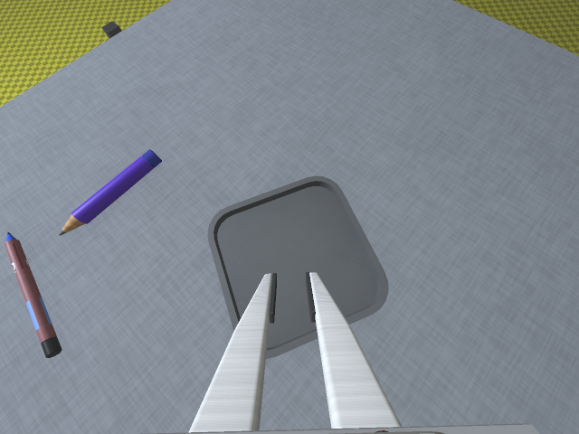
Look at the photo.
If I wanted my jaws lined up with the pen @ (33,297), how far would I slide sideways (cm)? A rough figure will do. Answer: 21 centimetres left.
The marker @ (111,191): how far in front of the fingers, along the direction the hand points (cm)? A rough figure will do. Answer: Around 11 centimetres.
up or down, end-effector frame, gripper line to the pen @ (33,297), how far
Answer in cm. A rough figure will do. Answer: 5 centimetres down.
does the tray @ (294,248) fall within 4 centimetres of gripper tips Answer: Nope.
